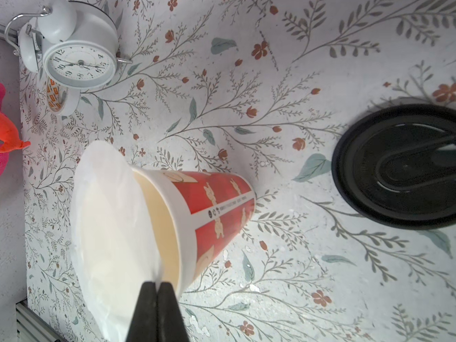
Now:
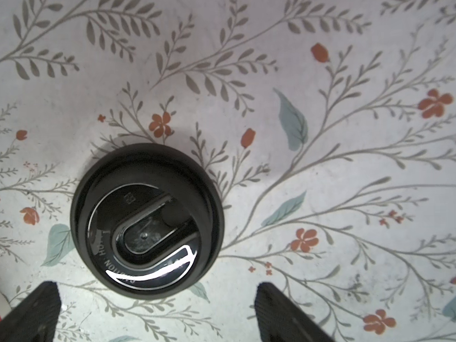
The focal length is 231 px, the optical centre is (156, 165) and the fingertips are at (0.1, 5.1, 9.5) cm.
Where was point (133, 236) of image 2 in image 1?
[396, 166]
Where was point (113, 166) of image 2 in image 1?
[388, 116]
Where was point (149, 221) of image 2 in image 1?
[416, 157]
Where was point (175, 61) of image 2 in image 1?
out of view
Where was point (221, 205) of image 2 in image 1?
out of view
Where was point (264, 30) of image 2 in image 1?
out of view
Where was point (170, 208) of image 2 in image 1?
[446, 150]
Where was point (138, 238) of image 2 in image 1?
[399, 169]
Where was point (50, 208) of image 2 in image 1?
[316, 141]
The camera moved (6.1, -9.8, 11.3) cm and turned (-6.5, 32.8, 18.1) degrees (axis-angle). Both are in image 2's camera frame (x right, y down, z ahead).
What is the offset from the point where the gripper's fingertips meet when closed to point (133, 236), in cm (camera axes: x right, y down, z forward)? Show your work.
Match in image 1: (396, 166)
Lens distortion: small
With the camera's turn undone = (396, 166) rotated by (6.5, -32.8, -18.1) degrees = (203, 106)
Parallax in y = 106 - 236 = -130 px
Pixels from centre = 106 - 165 = -59 px
Depth = (focal length * move down - pixels from centre * move ahead) / parallax = (231 * (-9.8) - (-59) * 11.3) / (-130) = (-2263.8 - (-666.7)) / (-130) = -1597.1 / (-130) = 12.3 cm
Right of the camera ≈ -1.2 cm
Down from the camera ≈ 3.5 cm
Offset = (right, down, depth) - fingertips = (-1.2, 3.5, 12.3) - (0.1, 5.1, 9.5) = (-1.3, -1.6, 2.8) cm
Between the fingers? no
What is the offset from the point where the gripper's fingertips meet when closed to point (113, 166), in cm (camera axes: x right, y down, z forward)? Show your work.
Match in image 1: (388, 116)
Lens distortion: small
With the camera's turn undone = (388, 116) rotated by (6.5, -32.8, -18.1) degrees = (190, 69)
Parallax in y = 69 - 166 = -97 px
Pixels from centre = 69 - 165 = -96 px
Depth = (focal length * move down - pixels from centre * move ahead) / parallax = (231 * (-9.8) - (-96) * 11.3) / (-97) = (-2263.8 - (-1084.8)) / (-97) = -1179 / (-97) = 12.2 cm
Right of the camera = (x - centre x) * depth / focal length = (113 - 156) * 12.2 / 231 = -2.3 cm
Down from the camera = (y - centre y) * depth / focal length = (166 - 165) * 12.2 / 231 = 0.1 cm
Offset = (right, down, depth) - fingertips = (-2.3, 0.1, 12.2) - (0.1, 5.1, 9.5) = (-2.4, -5.0, 2.7) cm
Between the fingers? no
